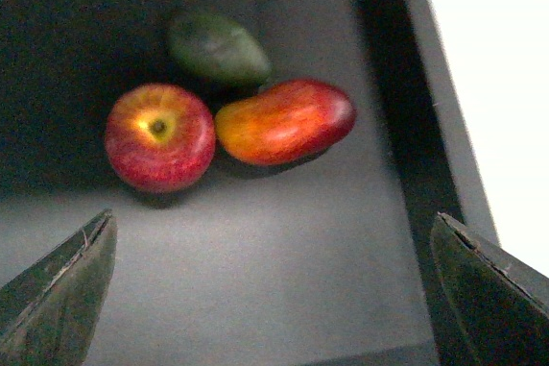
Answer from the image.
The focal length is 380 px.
Question: If the red apple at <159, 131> and the red-orange oval fruit at <300, 116> traded places, would the red-orange oval fruit at <300, 116> then be on the left or right of the red apple in the photo?
Answer: Left.

Question: A gripper sweeps horizontally across the image from the left edge to the right edge. Which does it pass first, the red apple or the red-orange oval fruit at <300, 116>?
Answer: The red apple.

Question: Which of the green fruit at <210, 44> or the red apple survives longer if the picture is cropped downward from its top?
Answer: The red apple.

